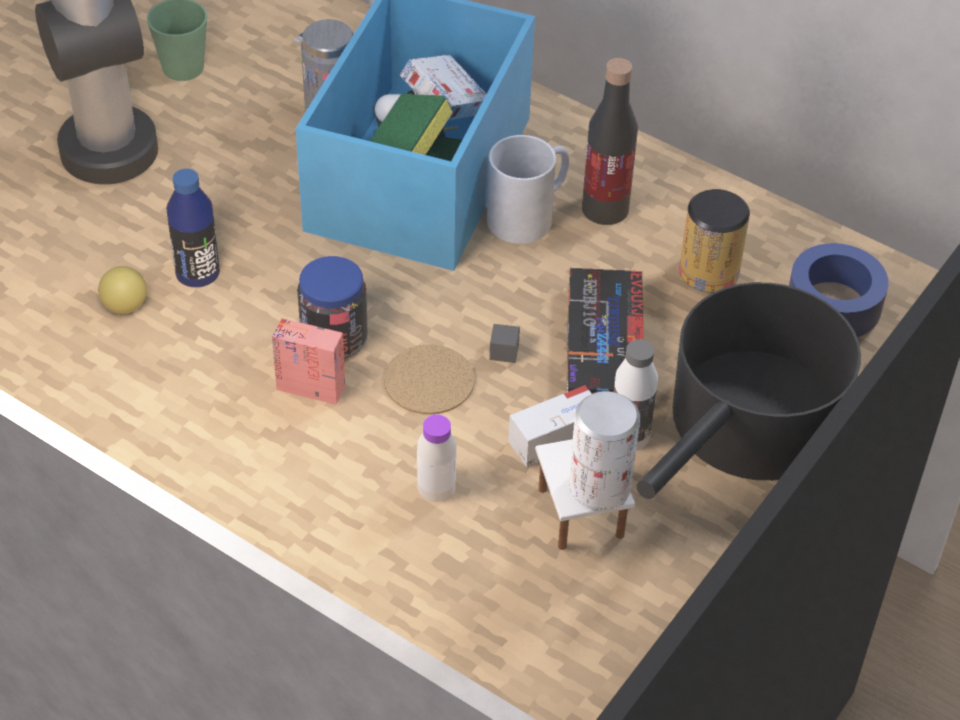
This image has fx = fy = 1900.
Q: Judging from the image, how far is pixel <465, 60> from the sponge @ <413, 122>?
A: about 20 centimeters
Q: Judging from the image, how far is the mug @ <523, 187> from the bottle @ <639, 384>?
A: about 35 centimeters
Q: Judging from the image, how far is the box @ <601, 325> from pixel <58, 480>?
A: about 73 centimeters
